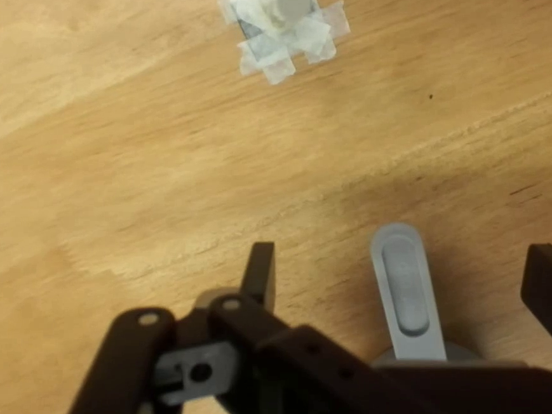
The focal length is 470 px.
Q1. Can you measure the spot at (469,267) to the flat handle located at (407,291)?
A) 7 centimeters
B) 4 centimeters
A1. A

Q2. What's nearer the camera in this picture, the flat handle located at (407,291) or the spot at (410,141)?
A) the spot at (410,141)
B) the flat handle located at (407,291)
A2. B

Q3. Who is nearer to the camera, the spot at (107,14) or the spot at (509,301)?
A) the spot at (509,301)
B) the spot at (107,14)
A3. B

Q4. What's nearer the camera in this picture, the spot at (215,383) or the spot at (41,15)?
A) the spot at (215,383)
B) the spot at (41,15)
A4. A

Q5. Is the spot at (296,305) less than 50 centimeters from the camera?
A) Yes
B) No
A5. A

